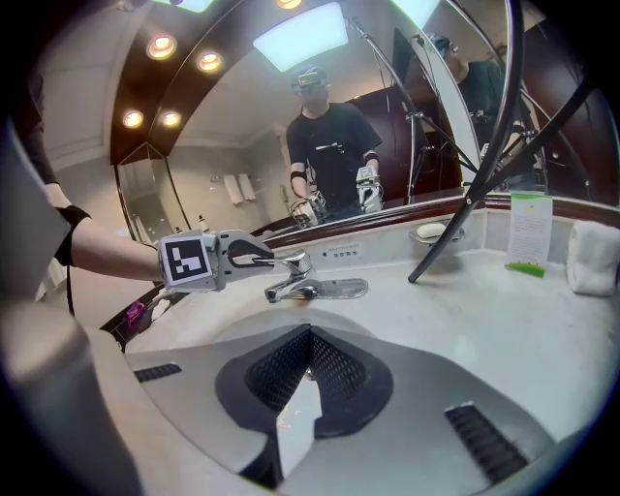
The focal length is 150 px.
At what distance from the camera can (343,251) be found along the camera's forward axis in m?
0.38

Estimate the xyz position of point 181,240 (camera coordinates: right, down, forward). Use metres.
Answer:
(-0.177, -0.014, 0.161)

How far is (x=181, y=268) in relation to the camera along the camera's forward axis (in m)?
0.15

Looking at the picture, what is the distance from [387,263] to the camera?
0.34 metres

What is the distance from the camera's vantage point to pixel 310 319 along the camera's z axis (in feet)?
0.90

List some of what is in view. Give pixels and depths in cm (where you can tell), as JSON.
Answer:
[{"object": "folded towel", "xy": [594, 257]}, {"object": "faucet", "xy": [304, 286], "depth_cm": 30.9}, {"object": "green card", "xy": [528, 238]}]

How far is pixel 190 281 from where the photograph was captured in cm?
16.1

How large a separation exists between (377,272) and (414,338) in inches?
7.29

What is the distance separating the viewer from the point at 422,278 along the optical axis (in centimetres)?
25.3

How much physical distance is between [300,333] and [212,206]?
5.800ft

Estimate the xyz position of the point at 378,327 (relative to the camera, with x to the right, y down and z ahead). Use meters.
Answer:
(0.105, 0.122, 0.204)

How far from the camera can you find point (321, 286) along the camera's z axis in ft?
1.13

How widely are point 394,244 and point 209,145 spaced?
7.111ft

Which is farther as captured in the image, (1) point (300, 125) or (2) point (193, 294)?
(1) point (300, 125)

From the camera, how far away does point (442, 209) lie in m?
0.24

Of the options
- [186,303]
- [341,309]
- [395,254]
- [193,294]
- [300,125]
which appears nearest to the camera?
[341,309]

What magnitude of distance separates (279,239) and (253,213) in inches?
64.76

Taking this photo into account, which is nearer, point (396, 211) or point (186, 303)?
point (396, 211)
